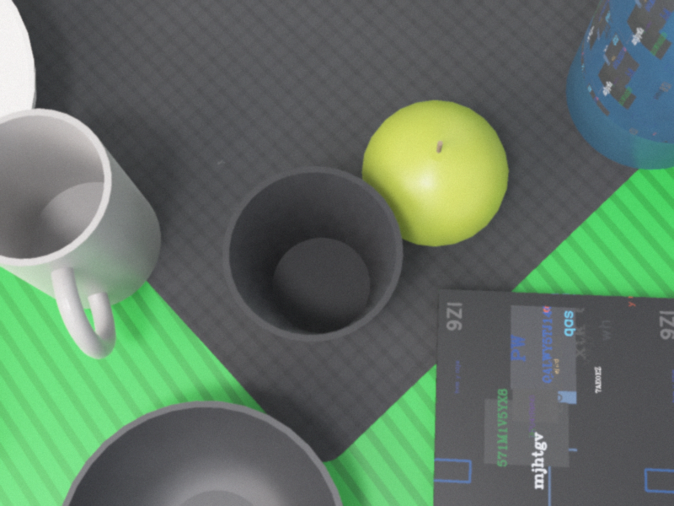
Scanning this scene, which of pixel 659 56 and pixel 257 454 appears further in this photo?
pixel 257 454

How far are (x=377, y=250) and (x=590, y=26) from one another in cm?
15.3

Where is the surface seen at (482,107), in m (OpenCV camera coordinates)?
(0.080, -0.080, 0.521)

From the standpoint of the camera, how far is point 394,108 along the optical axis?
0.523 metres

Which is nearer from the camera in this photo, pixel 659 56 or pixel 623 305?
pixel 659 56

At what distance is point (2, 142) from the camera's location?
1.435 feet

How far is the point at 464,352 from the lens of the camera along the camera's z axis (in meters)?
0.477

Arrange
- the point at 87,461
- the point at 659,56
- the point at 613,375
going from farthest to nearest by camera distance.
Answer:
the point at 613,375 > the point at 87,461 > the point at 659,56

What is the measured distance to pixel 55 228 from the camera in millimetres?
510

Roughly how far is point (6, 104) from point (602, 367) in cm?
34.6

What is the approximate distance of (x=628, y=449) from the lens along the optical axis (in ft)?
1.518

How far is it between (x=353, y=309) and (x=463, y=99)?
132mm

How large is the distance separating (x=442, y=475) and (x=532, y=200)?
15.3 cm

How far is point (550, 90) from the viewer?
0.522 metres

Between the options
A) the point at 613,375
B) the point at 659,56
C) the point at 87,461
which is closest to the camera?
the point at 659,56

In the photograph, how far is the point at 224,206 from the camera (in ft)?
1.685

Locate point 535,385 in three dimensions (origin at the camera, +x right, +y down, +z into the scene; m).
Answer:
(0.099, 0.066, 0.472)

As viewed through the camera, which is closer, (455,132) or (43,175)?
(455,132)

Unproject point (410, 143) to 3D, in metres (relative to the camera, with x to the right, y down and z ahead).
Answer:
(0.035, -0.052, 0.449)

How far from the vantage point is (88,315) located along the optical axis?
504 millimetres

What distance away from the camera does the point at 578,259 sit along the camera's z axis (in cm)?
50.1

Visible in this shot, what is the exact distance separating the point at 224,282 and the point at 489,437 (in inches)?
6.22
